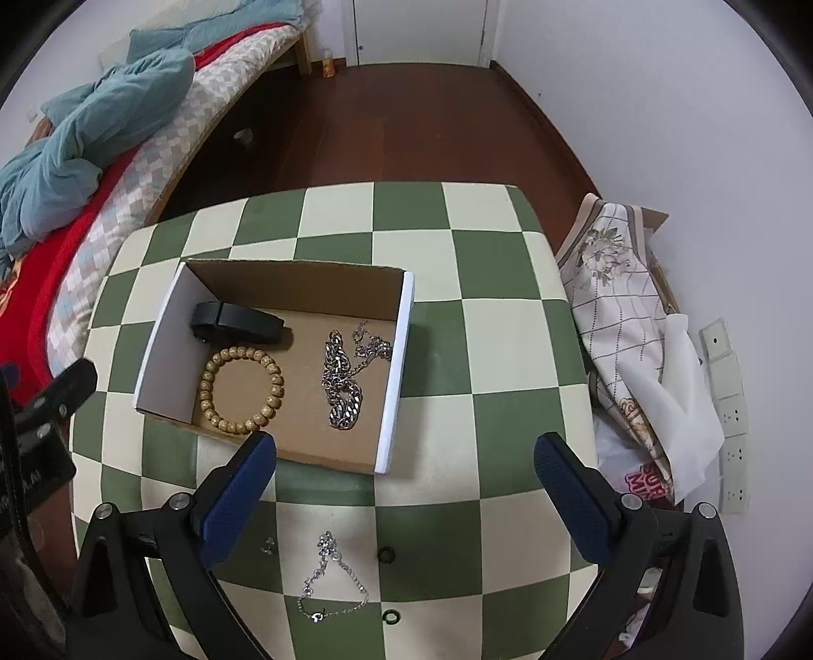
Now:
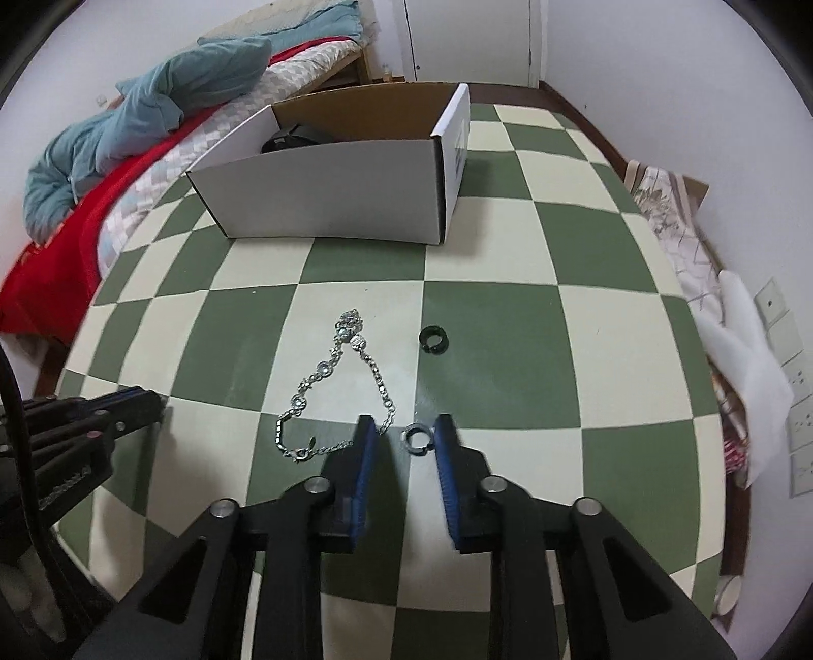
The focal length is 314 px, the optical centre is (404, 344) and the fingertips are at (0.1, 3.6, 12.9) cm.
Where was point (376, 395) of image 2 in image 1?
[355, 586]
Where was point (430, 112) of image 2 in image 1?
[377, 301]
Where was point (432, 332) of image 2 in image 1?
[384, 549]
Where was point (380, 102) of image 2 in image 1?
[316, 282]
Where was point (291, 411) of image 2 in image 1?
[305, 595]
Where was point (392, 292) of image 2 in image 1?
[352, 516]
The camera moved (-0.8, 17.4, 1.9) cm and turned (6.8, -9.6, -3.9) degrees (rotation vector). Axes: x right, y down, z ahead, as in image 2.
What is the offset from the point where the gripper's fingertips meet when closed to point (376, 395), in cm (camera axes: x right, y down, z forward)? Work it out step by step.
In image 1: (355, 586)
Lens distortion: too large to triangulate
Depth by eye ≈ 14.1 cm
Right of the camera = (x − centre x) × depth / focal length = (376 − 404) × 14.1 / 314 = -1.3 cm
Down from the camera = (y − centre y) × depth / focal length = (395 − 344) × 14.1 / 314 = 2.3 cm
Offset = (right, down, depth) − fingertips = (-1.3, 2.3, 14.1) − (0.1, 3.6, 12.9) = (-1.4, -1.3, 1.2) cm
Between the fingers? maybe
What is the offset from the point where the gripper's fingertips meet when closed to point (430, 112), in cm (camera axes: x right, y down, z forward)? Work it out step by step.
In image 1: (377, 301)
Lens distortion: too large to triangulate
Depth by eye ≈ 19.9 cm
Right of the camera ≈ 2.0 cm
Down from the camera ≈ -18.5 cm
Offset = (right, down, depth) − fingertips = (2.0, -18.5, 19.9) − (0.1, 3.6, 12.9) = (1.9, -22.1, 7.0) cm
Between the fingers? no
